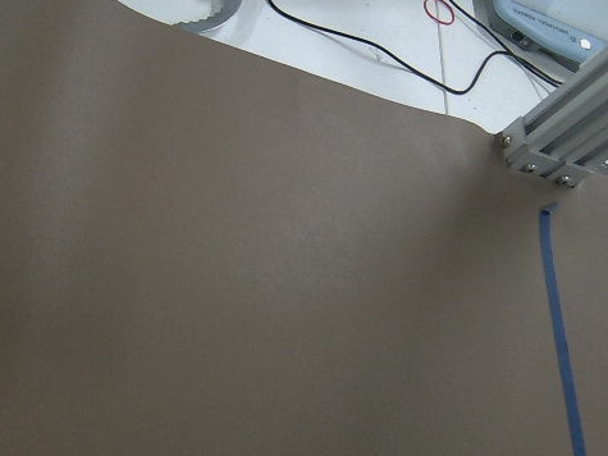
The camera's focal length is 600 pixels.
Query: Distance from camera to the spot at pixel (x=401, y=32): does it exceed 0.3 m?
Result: Yes
